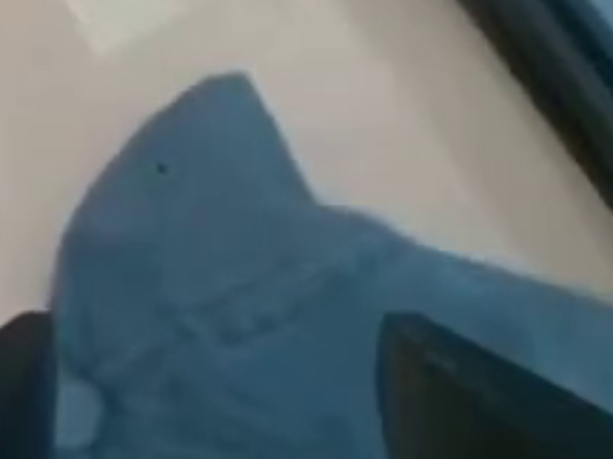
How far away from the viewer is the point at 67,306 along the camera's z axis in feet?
0.722

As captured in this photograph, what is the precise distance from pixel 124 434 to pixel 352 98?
0.372 feet

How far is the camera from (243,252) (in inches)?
7.67

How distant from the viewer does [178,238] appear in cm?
19.9

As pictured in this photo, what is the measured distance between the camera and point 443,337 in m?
0.105

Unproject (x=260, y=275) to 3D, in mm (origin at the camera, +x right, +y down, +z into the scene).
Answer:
(-10, 9, 195)

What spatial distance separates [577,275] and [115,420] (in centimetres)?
13.4

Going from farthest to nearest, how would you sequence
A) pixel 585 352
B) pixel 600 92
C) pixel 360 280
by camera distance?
pixel 600 92
pixel 585 352
pixel 360 280

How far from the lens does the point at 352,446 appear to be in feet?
0.680

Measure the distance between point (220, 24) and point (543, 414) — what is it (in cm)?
19.6

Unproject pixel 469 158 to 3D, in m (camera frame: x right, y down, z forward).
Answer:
(0.043, -0.020, 0.274)

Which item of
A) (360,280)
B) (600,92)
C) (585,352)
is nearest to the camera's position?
(360,280)

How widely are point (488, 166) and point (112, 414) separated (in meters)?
0.127

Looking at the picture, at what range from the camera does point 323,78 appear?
267mm

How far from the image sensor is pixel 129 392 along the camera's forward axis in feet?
0.710

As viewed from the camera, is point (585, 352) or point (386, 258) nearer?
point (386, 258)

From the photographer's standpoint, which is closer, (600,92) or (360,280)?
(360,280)

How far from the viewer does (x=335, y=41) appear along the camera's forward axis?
0.270m

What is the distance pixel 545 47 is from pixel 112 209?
0.137m

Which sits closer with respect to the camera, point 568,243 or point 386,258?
point 386,258

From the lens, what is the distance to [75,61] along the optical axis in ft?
0.811

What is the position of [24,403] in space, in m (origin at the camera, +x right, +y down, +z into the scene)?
(-0.027, 0.017, 0.085)
